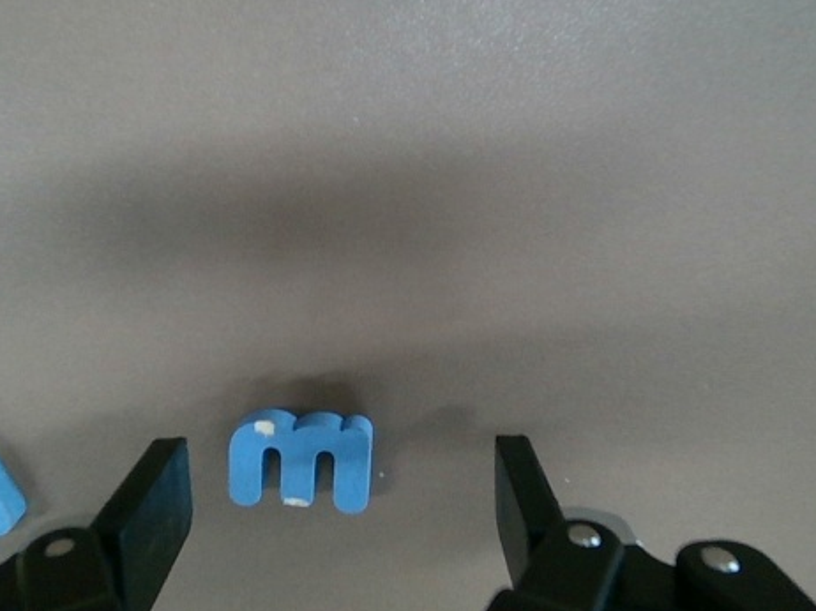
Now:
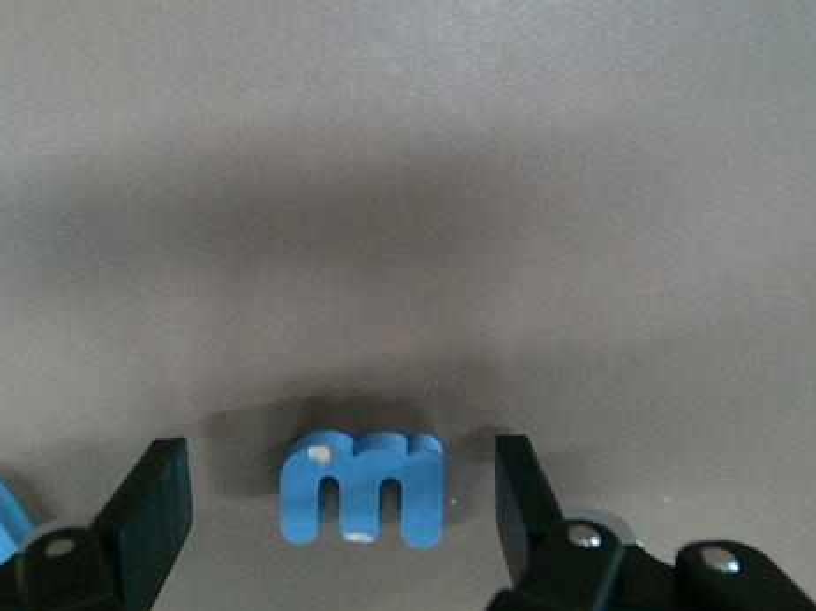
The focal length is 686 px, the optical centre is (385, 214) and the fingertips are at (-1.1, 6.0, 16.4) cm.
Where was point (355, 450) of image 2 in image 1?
[295, 425]
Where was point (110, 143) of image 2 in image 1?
[94, 151]
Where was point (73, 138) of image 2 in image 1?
[61, 145]
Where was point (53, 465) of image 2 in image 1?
[34, 429]
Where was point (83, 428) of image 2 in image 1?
[61, 398]
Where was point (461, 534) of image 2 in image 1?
[387, 502]
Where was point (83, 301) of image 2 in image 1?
[65, 287]
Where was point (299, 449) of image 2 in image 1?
[247, 423]
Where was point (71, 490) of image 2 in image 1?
[49, 452]
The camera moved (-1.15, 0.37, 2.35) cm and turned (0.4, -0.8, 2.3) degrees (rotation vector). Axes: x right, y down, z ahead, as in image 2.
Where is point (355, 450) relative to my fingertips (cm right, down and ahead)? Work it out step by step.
Same point in image 1: (295, 425)
Lens distortion: small
Without the rotation = (295, 425) rotated by (-0.4, 0.8, -2.3) degrees = (313, 433)
Parallax in x = 313 − 355 = -42 px
Pixels from centre = 313 − 385 = -72 px
Depth = (focal length × move right − pixels from centre × move ahead) ÷ parallax = (686 × (-1.15) − (-72) × 2.35) ÷ (-42) = (-788.9 − (-169.2)) ÷ (-42) = -619.7 ÷ (-42) = 14.8 cm
Right of the camera = (x − centre x) × depth ÷ focal length = (355 − 385) × 14.8 ÷ 686 = -0.6 cm
Down from the camera = (y − centre y) × depth ÷ focal length = (450 − 214) × 14.8 ÷ 686 = 5.1 cm
From the fingertips = (right, down, depth) − fingertips = (-0.6, 5.1, 14.8) − (-1.1, 6.0, 16.4) = (0.5, -0.9, -1.6) cm
Between the fingers? maybe
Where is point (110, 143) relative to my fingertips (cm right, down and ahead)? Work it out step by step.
Same point in image 1: (94, 151)
Lens distortion: small
Without the rotation = (94, 151) rotated by (-0.4, 0.8, -2.3) degrees = (103, 168)
Parallax in y = 168 − 143 = 25 px
Pixels from centre = 168 − 214 = -46 px
Depth = (focal length × move down − pixels from centre × move ahead) ÷ parallax = (686 × 0.37 − (-46) × 2.35) ÷ 25 = (253.82 − (-108.1)) ÷ 25 = 361.92 ÷ 25 = 14.5 cm
Right of the camera = (x − centre x) × depth ÷ focal length = (110 − 385) × 14.5 ÷ 686 = -5.8 cm
Down from the camera = (y − centre y) × depth ÷ focal length = (143 − 214) × 14.5 ÷ 686 = -1.5 cm
From the fingertips = (right, down, depth) − fingertips = (-5.8, -1.5, 14.5) − (-1.1, 6.0, 16.4) = (-4.7, -7.5, -1.9) cm
Between the fingers? no
